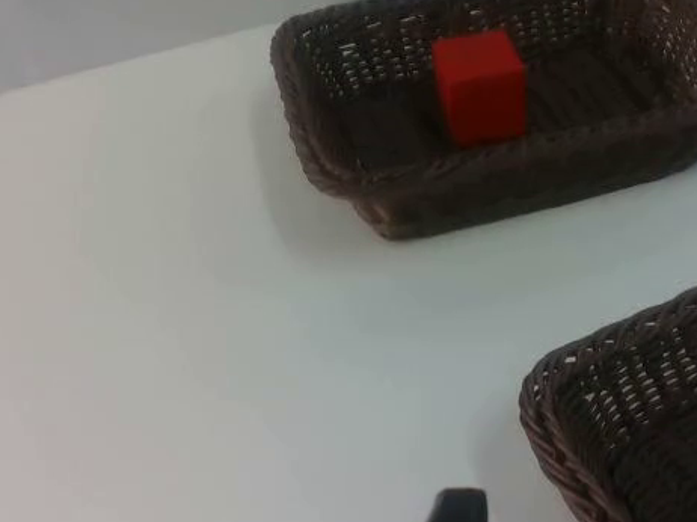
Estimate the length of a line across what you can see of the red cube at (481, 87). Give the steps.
Actual size ≈ 5.3 cm
Edge pixels: (440, 94), (525, 80)
Size in pixels = √((525 − 440)² + (94 − 80)²) = 86 px
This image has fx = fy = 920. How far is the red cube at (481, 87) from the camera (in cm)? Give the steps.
Distance from the camera = focal length × actual size ÷ size in pixels = 920 × 5.3 ÷ 86 = 56.7 cm
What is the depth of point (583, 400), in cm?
43.7
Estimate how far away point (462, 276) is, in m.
0.551
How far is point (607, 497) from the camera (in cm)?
38.0
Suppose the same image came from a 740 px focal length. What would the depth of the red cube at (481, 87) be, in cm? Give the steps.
Distance from the camera = focal length × actual size ÷ size in pixels = 740 × 5.3 ÷ 86 = 45.6 cm
